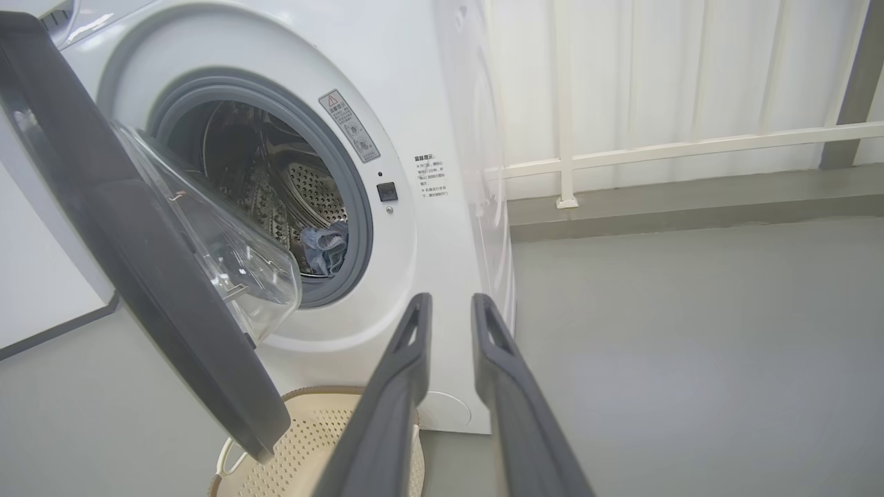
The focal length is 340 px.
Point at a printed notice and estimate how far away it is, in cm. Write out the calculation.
Position in the image: (335, 105)
Opposite edges: (327, 94), (373, 158)
Size in pixels = sqrt((373 - 327)^2 + (158 - 94)^2) = 79 px
True size: about 8.0 cm
Distance from the camera = focal length * true size / size in pixels = 340 * 8.0 / 79 = 34.4 cm
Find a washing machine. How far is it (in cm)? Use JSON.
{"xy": [357, 76], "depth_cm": 32.1}
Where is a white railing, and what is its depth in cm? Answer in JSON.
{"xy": [569, 159], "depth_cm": 104.1}
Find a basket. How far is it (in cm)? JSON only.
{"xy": [320, 406], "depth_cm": 57.3}
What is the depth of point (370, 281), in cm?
46.6
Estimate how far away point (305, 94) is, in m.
0.354
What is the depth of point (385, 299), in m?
0.471
